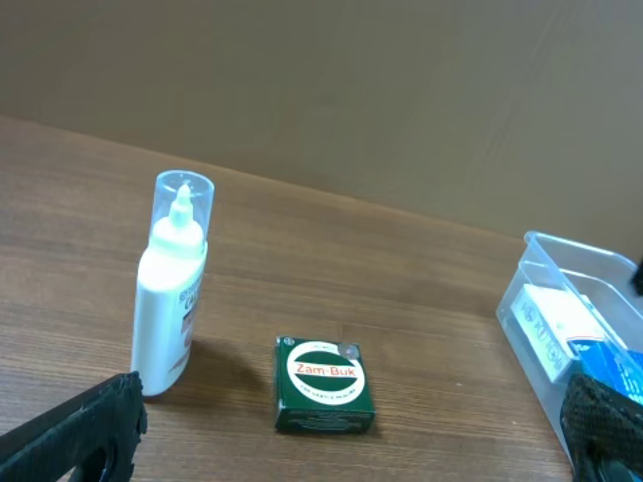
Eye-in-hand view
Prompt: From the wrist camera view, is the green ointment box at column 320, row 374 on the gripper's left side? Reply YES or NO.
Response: YES

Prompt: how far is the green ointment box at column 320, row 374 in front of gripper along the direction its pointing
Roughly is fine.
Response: About 154 millimetres

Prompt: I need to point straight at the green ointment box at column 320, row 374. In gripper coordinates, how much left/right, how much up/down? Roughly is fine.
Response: Left: 24 millimetres, down: 137 millimetres

